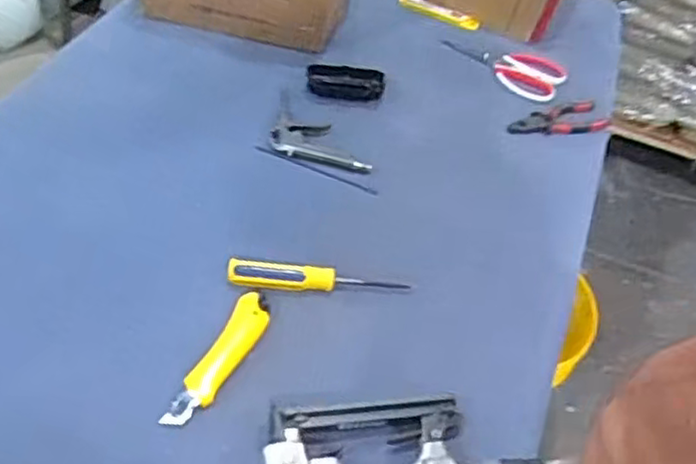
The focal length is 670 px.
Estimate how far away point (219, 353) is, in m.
0.653
